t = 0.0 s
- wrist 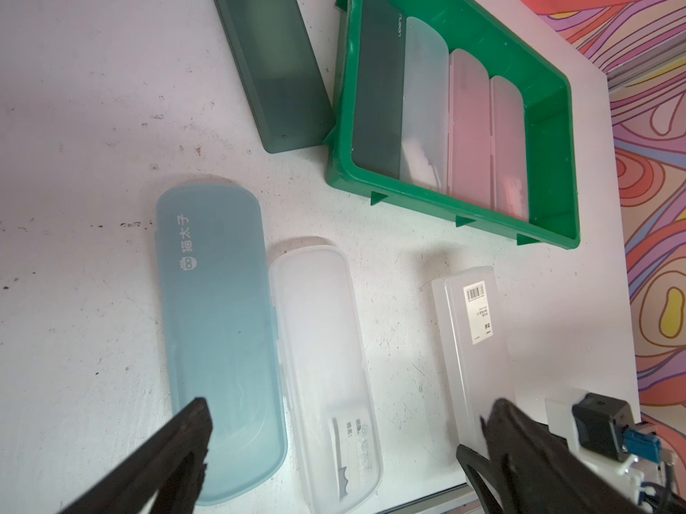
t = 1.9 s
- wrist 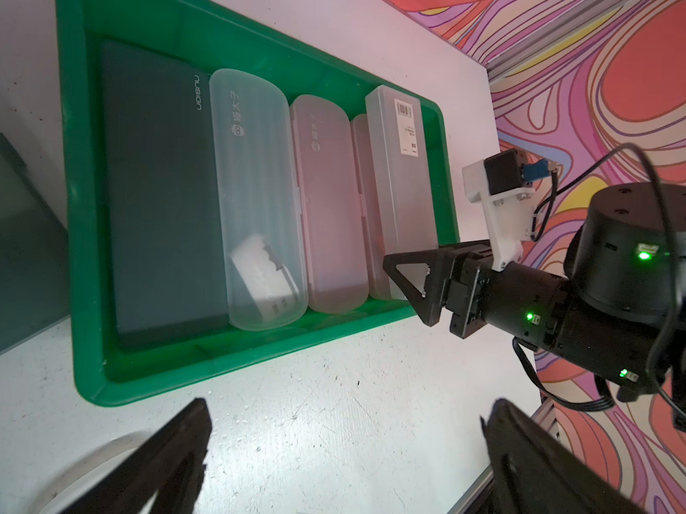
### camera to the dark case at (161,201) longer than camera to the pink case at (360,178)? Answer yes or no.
No.

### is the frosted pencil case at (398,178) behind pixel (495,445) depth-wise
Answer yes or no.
Yes.

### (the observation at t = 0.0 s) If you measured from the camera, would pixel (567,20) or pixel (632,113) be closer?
Weighing pixel (567,20) against pixel (632,113) for camera distance, the nearer is pixel (567,20).

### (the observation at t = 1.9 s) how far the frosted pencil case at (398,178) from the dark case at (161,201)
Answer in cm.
The estimated distance from the dark case at (161,201) to the frosted pencil case at (398,178) is 22.9 cm.

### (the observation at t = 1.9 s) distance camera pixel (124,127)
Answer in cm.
Relative to the camera, pixel (124,127) sits at a depth of 19.6 cm.

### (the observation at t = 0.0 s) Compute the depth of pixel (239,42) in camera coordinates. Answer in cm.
Measured from the camera, pixel (239,42) is 24.3 cm away.

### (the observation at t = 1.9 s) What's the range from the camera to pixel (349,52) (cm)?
Judging by eye, pixel (349,52) is 38.1 cm from the camera.

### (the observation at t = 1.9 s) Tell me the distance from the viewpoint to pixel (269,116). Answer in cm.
The scene depth at pixel (269,116) is 27.0 cm.

